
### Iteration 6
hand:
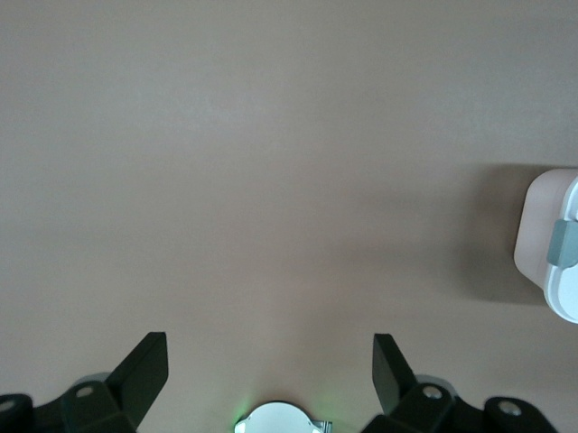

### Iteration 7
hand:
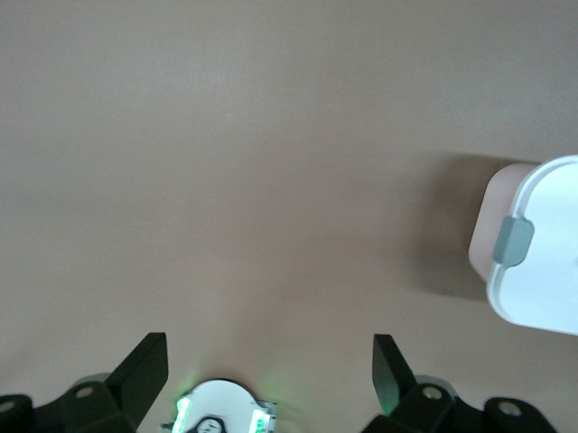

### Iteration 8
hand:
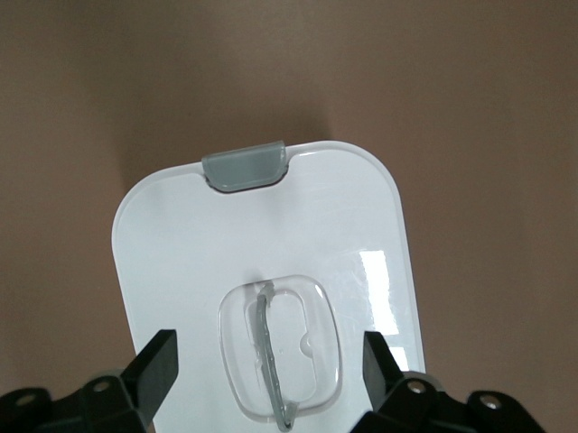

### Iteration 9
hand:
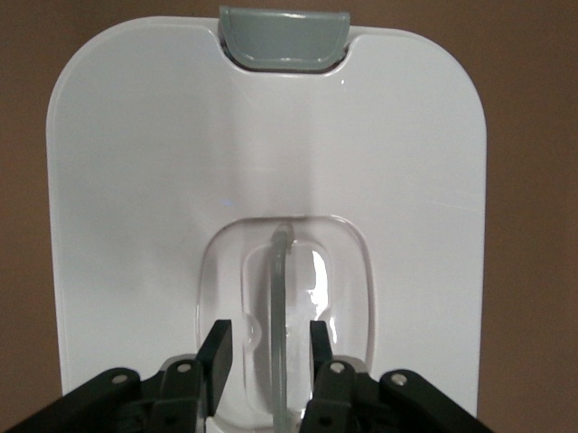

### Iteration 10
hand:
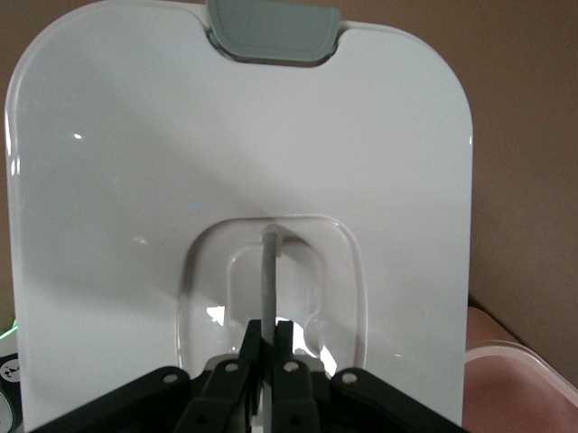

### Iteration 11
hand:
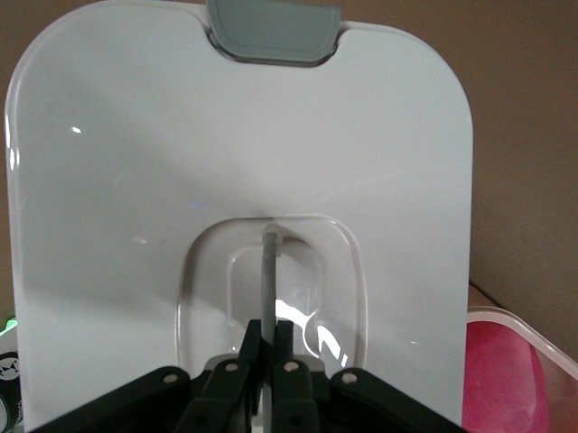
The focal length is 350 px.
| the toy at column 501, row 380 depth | 0.362m |
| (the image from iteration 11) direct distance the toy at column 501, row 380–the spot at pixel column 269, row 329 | 0.339m |
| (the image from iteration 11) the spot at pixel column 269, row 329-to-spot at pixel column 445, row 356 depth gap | 0.052m |
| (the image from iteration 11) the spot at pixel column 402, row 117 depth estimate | 0.181m |
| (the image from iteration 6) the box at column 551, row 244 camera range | 0.486m |
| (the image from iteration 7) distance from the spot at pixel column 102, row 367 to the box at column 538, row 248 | 0.827m |
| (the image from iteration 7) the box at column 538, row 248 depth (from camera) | 0.453m |
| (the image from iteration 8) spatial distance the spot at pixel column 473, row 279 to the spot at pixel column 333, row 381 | 0.262m |
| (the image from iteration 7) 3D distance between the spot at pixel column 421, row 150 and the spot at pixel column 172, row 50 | 0.438m |
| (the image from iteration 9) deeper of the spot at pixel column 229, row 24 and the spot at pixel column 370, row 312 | the spot at pixel column 370, row 312 |
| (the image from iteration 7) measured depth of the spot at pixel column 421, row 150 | 0.579m |
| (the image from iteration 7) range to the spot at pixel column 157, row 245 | 0.656m |
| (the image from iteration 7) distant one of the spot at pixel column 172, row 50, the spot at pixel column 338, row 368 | the spot at pixel column 338, row 368 |
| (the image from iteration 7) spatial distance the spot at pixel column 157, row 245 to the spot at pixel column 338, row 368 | 0.429m |
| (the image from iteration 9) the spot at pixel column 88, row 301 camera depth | 0.175m |
